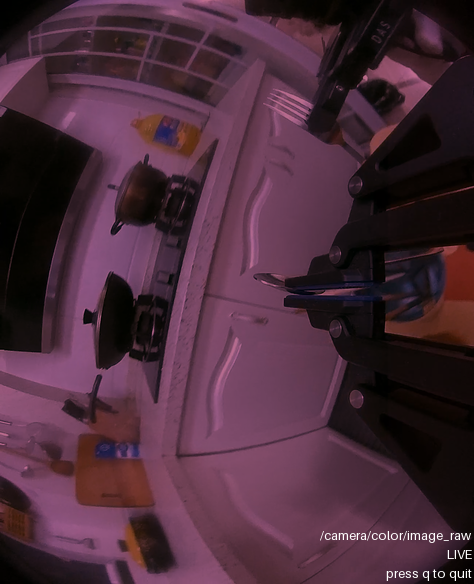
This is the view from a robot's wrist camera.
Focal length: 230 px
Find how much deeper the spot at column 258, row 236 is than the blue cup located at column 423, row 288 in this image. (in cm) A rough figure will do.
35 cm

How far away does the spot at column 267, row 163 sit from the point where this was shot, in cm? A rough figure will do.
56 cm

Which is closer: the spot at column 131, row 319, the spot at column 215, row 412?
the spot at column 215, row 412

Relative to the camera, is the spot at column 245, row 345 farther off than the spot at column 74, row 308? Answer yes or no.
no

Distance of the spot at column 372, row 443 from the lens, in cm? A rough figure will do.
62 cm

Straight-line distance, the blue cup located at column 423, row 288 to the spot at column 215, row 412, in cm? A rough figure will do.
54 cm

